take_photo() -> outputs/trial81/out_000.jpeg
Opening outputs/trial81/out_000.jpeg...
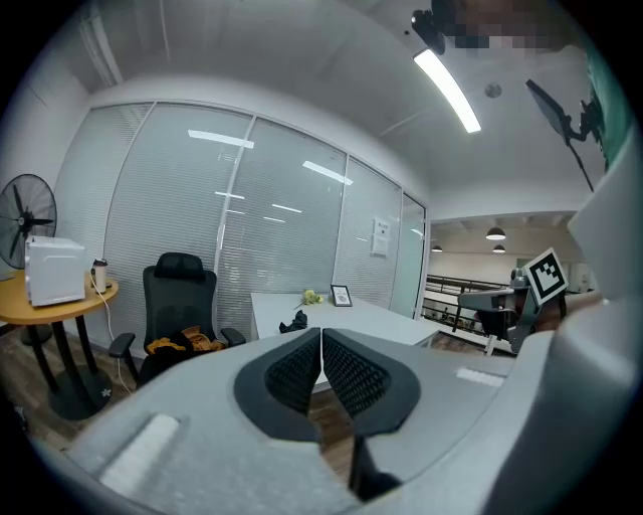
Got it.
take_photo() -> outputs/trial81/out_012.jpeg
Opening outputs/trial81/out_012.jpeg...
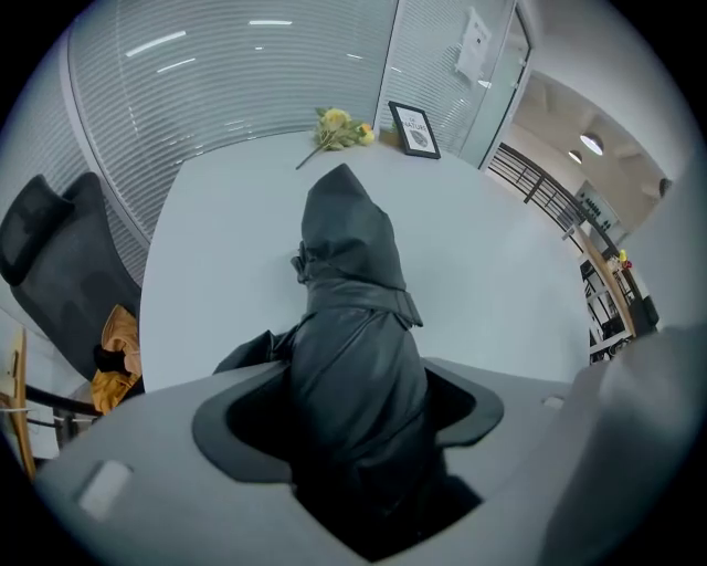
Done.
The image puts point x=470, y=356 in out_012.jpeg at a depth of 0.14 meters.
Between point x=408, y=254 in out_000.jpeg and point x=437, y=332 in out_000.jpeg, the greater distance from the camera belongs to point x=408, y=254 in out_000.jpeg.
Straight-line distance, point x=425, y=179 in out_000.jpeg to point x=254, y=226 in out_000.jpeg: 3.53 meters.
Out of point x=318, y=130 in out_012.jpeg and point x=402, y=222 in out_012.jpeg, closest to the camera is point x=402, y=222 in out_012.jpeg.
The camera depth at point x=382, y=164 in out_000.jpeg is 1.99 meters.
